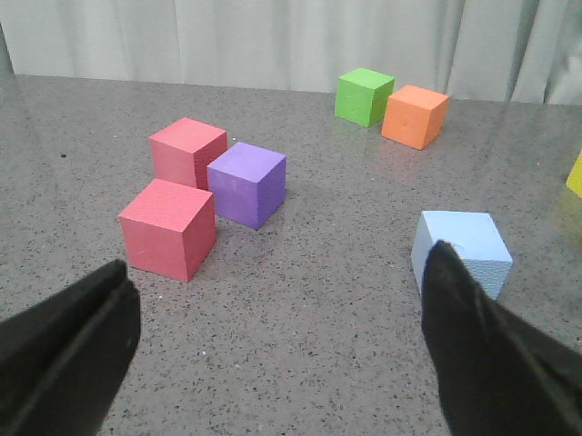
Input: Which one is farther, camera-wise: point (316,244) or point (375,38)?
(A) point (316,244) (B) point (375,38)
Output: B
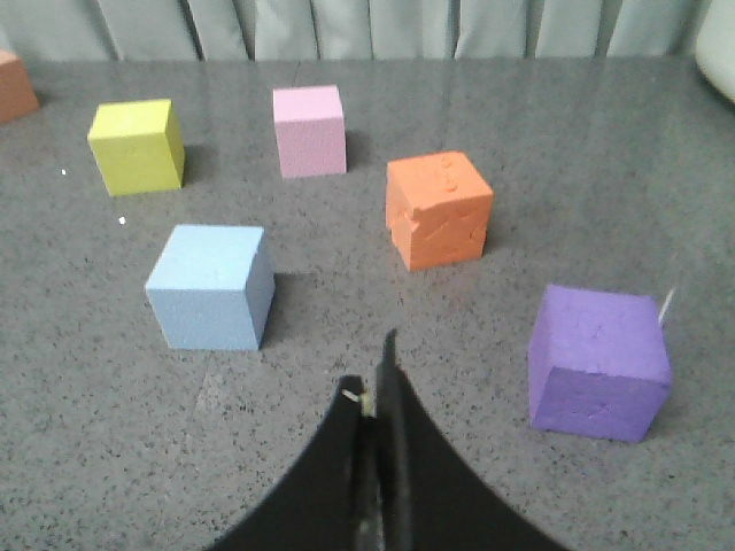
Input: Which one is farther, camera-wise: point (33,435) or point (549,272)?
(A) point (33,435) (B) point (549,272)
Output: B
